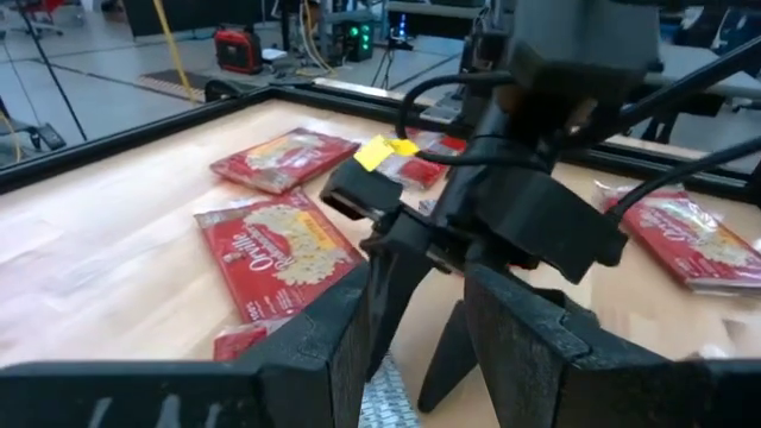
To line up with the red popcorn bag at <283, 255>, the gripper must shift left.
Along the gripper's pointing direction, the red popcorn bag at <283, 255> lies ahead of the fingertips by 178 millimeters.
